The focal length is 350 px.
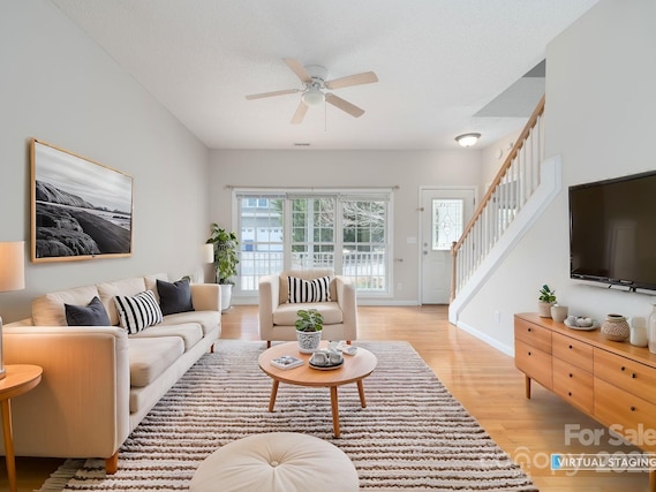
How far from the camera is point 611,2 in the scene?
2.43m

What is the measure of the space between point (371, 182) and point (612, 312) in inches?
171

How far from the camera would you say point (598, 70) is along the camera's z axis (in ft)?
8.34

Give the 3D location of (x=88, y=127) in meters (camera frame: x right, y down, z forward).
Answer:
(-1.96, -0.97, 2.77)

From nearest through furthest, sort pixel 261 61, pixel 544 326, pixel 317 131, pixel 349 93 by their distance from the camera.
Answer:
pixel 544 326 < pixel 261 61 < pixel 349 93 < pixel 317 131

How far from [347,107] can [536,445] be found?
300 centimetres

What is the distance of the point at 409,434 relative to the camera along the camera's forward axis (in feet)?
7.00

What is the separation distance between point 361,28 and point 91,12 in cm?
199

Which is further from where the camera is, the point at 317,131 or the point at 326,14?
the point at 317,131

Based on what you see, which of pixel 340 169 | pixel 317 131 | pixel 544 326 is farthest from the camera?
pixel 340 169

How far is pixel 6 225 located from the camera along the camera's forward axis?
80.2 inches

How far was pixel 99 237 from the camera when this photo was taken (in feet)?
9.56

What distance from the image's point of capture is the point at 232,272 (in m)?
5.86

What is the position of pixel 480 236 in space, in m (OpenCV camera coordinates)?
(1.91, -0.12, 4.47)

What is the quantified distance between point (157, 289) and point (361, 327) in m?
2.61

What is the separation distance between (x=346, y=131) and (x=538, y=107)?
259cm

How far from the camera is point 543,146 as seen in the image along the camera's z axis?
10.4 feet

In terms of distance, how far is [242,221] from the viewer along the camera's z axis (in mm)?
6313

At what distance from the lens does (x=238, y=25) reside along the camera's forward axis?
263cm

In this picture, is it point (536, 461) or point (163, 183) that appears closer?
point (536, 461)

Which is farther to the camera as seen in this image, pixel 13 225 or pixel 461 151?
pixel 461 151

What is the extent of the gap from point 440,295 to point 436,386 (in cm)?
374

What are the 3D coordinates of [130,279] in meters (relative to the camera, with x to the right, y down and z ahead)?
(-1.83, 0.31, 3.16)
